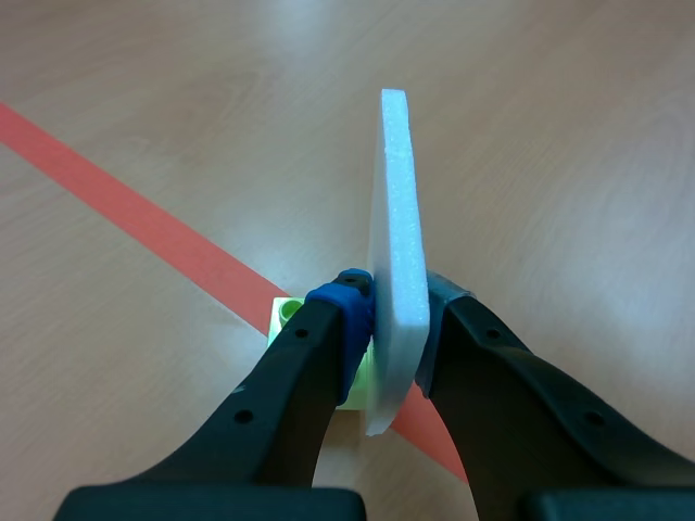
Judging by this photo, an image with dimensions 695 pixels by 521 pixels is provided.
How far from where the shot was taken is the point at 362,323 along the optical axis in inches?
4.18

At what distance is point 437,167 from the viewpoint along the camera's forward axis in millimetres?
215

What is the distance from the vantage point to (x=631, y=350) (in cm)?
16.0

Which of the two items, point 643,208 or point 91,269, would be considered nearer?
point 91,269

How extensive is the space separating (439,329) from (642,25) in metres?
0.34

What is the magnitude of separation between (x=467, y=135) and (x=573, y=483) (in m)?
0.20

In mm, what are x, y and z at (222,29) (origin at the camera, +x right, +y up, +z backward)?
(-88, 163, -289)

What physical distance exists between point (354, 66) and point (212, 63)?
0.292ft

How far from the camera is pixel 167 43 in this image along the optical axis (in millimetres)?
277

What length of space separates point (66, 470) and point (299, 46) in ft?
0.86

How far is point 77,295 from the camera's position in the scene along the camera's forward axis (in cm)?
16.8

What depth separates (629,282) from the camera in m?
0.18

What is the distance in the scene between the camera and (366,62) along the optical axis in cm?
26.9

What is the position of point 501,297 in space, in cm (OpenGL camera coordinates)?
(6.0, -1.2, -17.2)

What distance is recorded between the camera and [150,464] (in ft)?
0.44

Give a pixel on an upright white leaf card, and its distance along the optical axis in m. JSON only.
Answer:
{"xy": [396, 163], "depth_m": 0.098}

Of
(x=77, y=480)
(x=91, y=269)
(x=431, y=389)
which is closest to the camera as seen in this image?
(x=431, y=389)

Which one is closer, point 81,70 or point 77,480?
point 77,480
